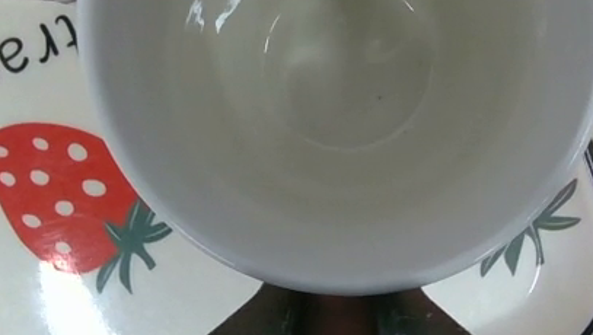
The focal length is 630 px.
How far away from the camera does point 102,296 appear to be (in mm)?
214

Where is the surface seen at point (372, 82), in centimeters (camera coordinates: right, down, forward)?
(1.7, -1.9, 13.7)

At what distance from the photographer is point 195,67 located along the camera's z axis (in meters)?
0.119

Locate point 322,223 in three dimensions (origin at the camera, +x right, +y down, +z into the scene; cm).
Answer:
(0.5, 1.0, 11.6)

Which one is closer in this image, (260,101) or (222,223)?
(222,223)

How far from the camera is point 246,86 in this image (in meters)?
0.130

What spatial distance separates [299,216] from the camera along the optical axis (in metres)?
0.117

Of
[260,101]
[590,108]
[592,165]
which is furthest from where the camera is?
[592,165]

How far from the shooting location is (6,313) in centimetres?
21.7

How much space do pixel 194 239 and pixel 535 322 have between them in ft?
0.488

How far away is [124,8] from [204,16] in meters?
0.018

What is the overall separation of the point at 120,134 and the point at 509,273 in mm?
149

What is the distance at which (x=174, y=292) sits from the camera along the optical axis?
0.699 ft

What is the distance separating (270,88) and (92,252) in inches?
4.28

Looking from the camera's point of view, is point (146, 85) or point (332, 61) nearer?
point (146, 85)

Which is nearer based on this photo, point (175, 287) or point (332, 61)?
point (332, 61)

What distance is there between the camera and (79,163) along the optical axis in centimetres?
20.8

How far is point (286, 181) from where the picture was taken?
125 mm

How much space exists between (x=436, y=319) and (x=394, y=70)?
0.061 meters

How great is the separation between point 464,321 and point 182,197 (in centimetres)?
13.6

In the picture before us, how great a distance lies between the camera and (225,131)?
0.123 metres

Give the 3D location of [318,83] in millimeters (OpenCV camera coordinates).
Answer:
(5, -18, 137)

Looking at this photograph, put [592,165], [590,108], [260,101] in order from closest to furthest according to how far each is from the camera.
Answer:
1. [590,108]
2. [260,101]
3. [592,165]
